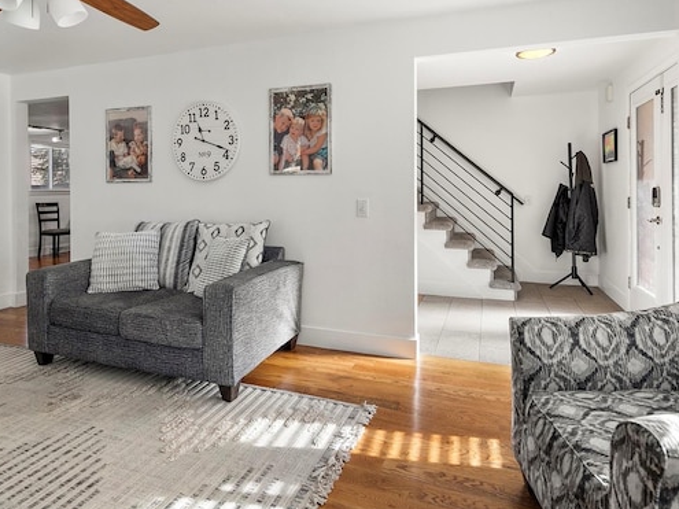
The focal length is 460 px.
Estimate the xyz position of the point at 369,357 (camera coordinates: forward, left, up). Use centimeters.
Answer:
(319, -21, -71)

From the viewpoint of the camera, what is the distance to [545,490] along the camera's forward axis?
136cm

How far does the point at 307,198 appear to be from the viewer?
3.33 metres

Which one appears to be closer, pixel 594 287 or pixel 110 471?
pixel 110 471

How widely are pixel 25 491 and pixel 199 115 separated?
2709 mm

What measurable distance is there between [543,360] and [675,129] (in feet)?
9.04

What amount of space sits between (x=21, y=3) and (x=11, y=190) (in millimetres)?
3271

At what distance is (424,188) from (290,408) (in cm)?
419

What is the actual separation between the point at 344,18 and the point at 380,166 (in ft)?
3.22

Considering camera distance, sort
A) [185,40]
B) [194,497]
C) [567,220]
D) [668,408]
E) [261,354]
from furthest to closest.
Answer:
[567,220], [185,40], [261,354], [194,497], [668,408]

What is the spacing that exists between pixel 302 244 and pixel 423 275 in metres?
2.34

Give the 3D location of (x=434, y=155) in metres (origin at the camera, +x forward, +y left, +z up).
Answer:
(5.92, -1.21, 1.27)

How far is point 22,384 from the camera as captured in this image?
2.62 m

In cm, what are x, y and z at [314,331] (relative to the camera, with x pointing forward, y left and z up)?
(338, 18, -56)

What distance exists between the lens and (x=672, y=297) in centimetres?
345

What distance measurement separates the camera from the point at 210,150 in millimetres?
3557

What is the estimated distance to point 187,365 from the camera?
2.49m

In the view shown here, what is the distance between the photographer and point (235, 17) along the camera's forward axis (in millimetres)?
2935

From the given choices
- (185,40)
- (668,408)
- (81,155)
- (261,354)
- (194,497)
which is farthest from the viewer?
(81,155)

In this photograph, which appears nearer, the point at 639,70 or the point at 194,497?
the point at 194,497

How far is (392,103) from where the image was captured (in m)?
3.08

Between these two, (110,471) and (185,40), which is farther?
(185,40)

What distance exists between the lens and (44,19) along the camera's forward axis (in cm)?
295
